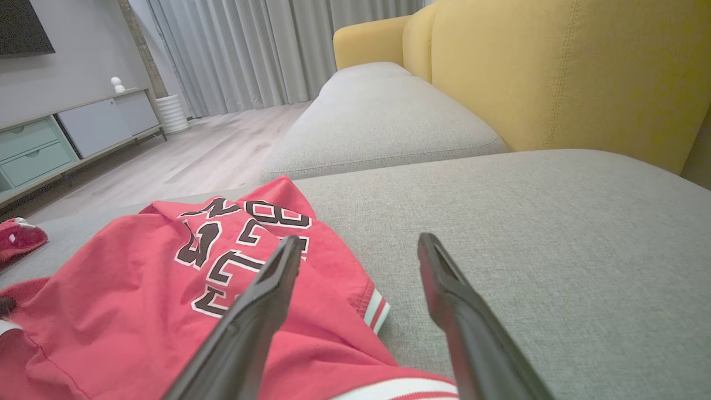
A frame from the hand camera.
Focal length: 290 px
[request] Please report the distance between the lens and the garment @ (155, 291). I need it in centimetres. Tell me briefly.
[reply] Seen from the camera, the garment @ (155, 291) lies at a depth of 21.1 centimetres.
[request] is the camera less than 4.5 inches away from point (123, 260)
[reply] No.
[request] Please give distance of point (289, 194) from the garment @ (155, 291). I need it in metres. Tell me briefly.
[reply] The garment @ (155, 291) lies at a distance from point (289, 194) of about 0.134 metres.
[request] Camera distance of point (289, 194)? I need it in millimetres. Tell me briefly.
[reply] From the lens, point (289, 194) is about 278 millimetres away.
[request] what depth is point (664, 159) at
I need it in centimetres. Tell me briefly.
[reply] Measured from the camera, point (664, 159) is 52.8 centimetres away.
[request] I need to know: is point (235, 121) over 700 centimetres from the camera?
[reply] No.
